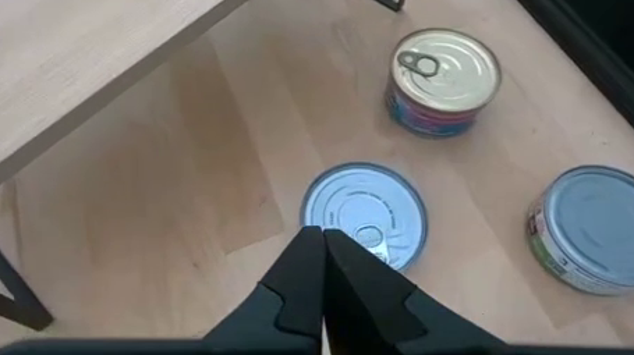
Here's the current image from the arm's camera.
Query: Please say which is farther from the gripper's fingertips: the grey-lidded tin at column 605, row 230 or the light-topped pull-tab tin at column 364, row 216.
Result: The grey-lidded tin.
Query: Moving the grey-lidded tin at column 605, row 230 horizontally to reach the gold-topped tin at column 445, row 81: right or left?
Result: Left.
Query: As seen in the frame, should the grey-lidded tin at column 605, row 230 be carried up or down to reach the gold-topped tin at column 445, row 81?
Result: Up.
